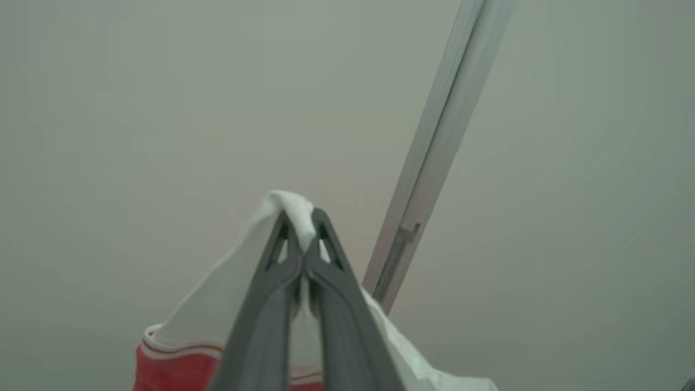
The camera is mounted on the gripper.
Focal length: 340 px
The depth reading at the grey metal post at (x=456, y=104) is 48.9cm.
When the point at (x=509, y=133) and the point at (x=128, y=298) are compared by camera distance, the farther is the point at (x=509, y=133).
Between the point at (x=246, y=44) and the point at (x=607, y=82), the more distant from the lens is the point at (x=607, y=82).
